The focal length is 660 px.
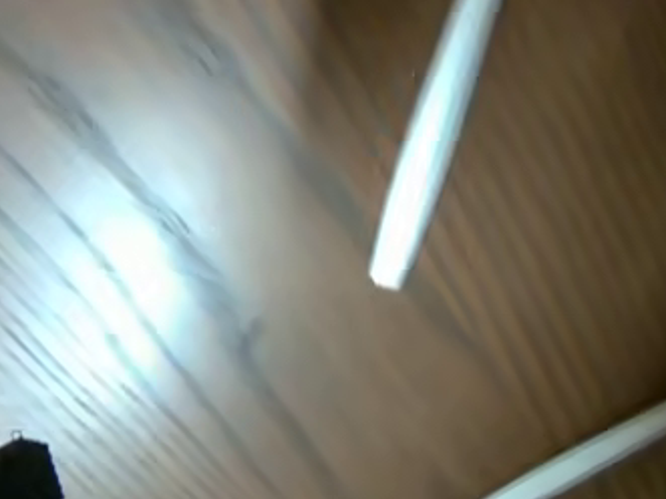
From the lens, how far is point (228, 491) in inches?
8.90

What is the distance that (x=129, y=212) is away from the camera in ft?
0.615

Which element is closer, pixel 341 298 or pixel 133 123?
pixel 133 123

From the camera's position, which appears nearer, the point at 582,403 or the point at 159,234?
the point at 159,234

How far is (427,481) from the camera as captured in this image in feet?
0.738

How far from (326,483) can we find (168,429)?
2.24 inches

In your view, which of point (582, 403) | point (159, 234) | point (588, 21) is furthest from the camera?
point (582, 403)

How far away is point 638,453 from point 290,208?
0.147 metres

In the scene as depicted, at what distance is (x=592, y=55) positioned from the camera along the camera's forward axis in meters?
0.171

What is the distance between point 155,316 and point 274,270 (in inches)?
1.55

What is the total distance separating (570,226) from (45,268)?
0.154 meters

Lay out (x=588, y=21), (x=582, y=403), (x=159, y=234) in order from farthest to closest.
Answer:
(x=582, y=403)
(x=159, y=234)
(x=588, y=21)

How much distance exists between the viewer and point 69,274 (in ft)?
0.639

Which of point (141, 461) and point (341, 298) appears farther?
point (141, 461)

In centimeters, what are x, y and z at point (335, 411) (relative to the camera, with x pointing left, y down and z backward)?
(-0.1, 5.3, -21.4)

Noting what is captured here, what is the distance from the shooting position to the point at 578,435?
218 mm

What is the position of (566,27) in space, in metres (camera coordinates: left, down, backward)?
(-0.061, -0.058, -0.168)

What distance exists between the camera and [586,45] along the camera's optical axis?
0.557 feet

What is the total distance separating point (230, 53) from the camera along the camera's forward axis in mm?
171

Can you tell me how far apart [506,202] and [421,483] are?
0.104 metres

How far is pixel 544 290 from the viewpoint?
19.7 centimetres

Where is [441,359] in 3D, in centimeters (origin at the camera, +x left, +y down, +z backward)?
(-3.5, 3.5, -20.6)

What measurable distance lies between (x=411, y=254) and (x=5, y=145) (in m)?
0.117
